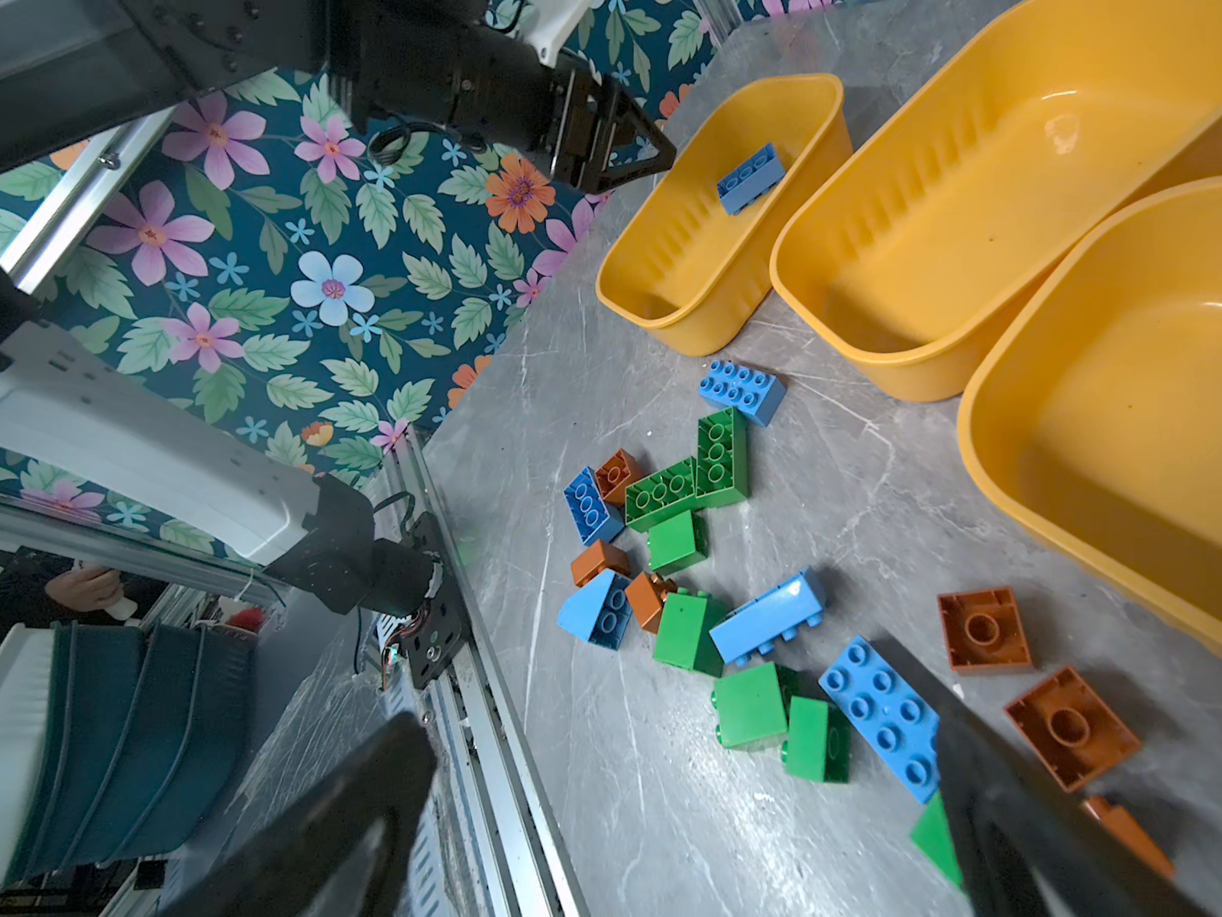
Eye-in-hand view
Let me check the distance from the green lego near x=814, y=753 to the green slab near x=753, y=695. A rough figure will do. About 4 centimeters.
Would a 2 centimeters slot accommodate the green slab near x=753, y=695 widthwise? no
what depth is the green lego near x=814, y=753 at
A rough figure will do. It's about 24 centimeters away.
